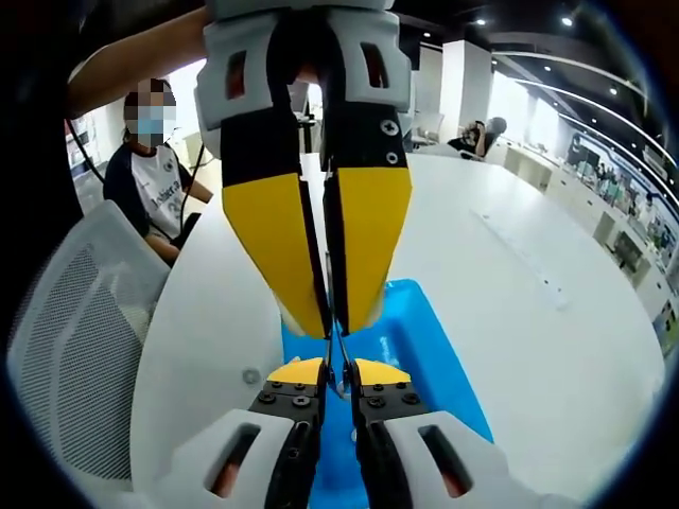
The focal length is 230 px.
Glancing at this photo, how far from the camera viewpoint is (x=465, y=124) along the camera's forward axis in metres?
2.981

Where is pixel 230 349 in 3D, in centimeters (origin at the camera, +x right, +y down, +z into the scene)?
(-11.1, 9.0, 19.2)

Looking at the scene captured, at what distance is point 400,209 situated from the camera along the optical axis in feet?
0.189

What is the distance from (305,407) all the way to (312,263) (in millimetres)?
51

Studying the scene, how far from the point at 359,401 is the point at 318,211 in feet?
1.173

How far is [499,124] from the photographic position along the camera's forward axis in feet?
4.741

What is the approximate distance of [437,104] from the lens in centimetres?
302.5

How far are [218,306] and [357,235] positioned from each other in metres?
0.238

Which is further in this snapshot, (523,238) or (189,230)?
(189,230)

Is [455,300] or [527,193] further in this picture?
[527,193]

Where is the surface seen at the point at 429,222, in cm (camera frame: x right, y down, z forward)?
(15.7, -6.7, 37.9)

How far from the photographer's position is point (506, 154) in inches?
82.14

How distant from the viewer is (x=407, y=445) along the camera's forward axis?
4.3 cm

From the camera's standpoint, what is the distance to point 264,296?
0.248 meters

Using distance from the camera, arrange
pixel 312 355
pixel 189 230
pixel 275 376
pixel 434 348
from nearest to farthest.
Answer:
1. pixel 275 376
2. pixel 434 348
3. pixel 312 355
4. pixel 189 230

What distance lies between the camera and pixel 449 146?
1873mm

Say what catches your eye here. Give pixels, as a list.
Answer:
- tweezers (342,355)

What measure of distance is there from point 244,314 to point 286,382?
0.170m
